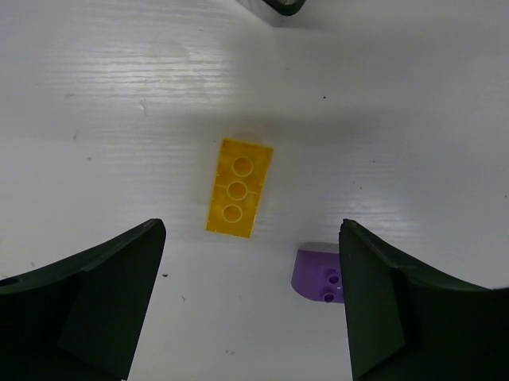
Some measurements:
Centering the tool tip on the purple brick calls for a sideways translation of 5.4cm right.
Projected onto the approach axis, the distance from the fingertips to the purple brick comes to 1.3cm.
